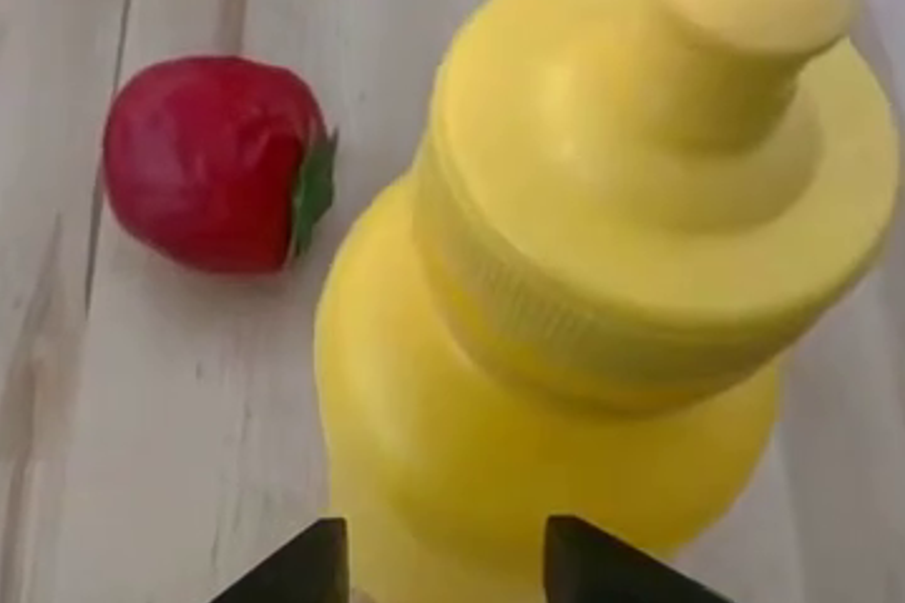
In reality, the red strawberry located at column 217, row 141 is 6.4 cm wide.
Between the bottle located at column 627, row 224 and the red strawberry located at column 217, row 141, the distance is 17.2 cm.
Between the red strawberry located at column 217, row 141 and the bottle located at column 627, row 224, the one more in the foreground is the bottle.
